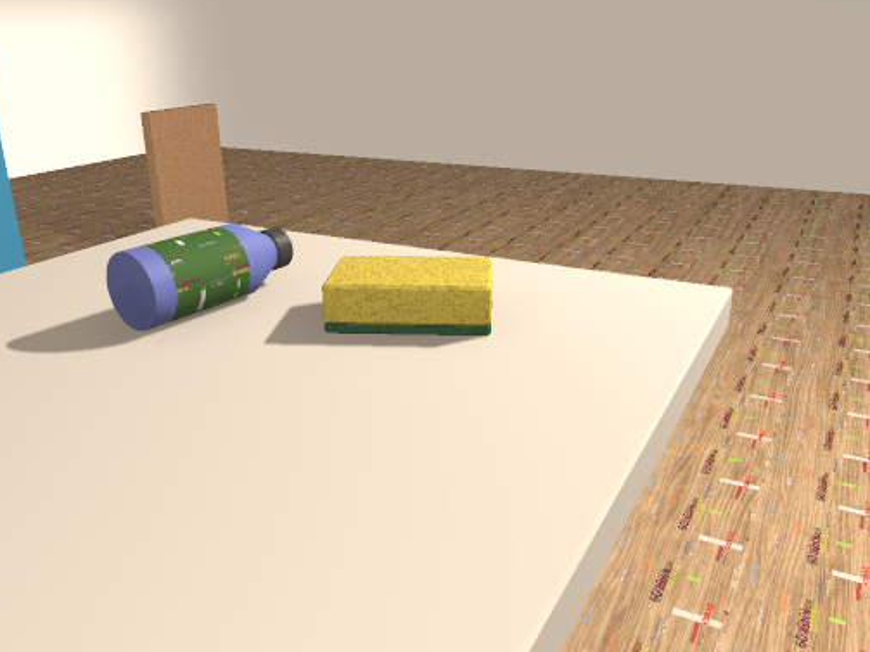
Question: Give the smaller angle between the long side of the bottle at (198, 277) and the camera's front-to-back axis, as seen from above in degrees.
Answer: 36

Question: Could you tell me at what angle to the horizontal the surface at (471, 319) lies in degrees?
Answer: 87

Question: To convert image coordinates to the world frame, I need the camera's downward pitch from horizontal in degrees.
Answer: 21

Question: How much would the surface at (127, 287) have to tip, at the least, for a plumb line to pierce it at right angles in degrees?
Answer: 90

